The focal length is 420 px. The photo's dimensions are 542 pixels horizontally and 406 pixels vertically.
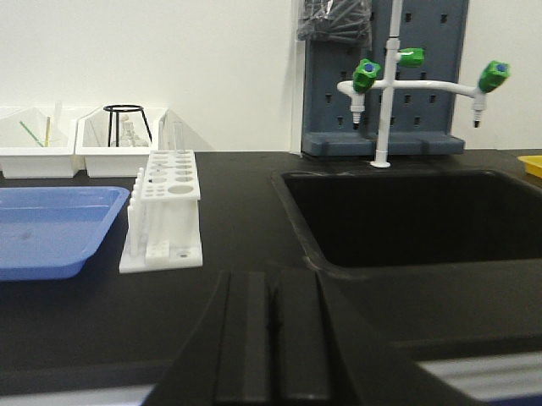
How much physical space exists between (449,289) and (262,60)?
736mm

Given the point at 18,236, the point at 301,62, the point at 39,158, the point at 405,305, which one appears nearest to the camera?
the point at 405,305

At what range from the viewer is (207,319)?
0.321 feet

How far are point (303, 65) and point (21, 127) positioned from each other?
0.655 meters

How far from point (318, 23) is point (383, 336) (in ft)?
2.391

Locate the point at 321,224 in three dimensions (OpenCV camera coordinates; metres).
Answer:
(0.119, 0.077, 0.943)

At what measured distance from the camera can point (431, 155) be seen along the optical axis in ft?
3.424

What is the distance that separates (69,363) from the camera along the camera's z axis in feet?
1.202

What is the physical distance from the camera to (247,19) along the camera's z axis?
1001 mm

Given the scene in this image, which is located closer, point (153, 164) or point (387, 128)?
point (153, 164)

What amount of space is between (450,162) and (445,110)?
161mm

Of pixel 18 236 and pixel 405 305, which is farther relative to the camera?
pixel 18 236

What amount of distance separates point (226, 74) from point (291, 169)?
0.298 meters

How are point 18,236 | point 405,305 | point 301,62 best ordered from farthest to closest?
point 301,62
point 18,236
point 405,305

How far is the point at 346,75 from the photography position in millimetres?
1042

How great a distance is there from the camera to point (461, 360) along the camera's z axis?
0.419m

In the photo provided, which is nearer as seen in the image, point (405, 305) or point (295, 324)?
point (295, 324)

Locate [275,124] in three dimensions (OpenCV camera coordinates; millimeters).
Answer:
(18, -173, 1093)

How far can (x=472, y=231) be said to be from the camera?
996 millimetres

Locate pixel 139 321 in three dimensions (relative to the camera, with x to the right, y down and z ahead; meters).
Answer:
(-0.129, 0.132, 0.421)

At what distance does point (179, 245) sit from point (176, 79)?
1.982ft

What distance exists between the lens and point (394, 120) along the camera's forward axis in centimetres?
109.4

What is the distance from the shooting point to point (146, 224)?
1.775ft
